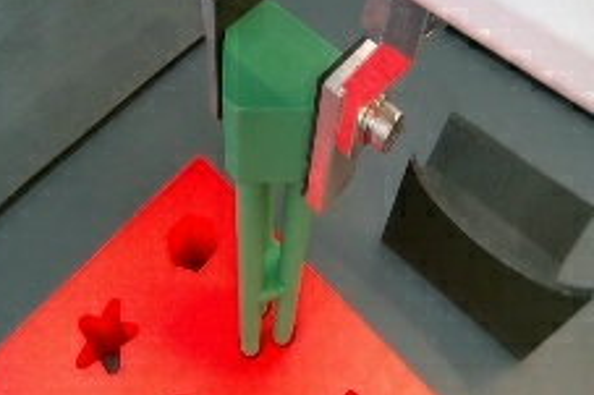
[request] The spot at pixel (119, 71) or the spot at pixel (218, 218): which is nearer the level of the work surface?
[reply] the spot at pixel (119, 71)
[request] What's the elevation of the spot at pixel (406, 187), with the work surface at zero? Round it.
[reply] approximately 6 cm
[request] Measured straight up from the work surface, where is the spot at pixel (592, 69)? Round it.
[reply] approximately 24 cm
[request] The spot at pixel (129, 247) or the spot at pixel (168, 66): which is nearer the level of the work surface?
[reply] the spot at pixel (168, 66)
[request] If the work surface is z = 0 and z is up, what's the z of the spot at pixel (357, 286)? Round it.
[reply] approximately 0 cm
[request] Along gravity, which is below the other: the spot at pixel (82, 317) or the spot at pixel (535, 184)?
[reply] the spot at pixel (535, 184)
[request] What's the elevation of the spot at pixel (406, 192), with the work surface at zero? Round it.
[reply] approximately 5 cm
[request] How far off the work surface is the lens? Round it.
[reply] approximately 28 cm
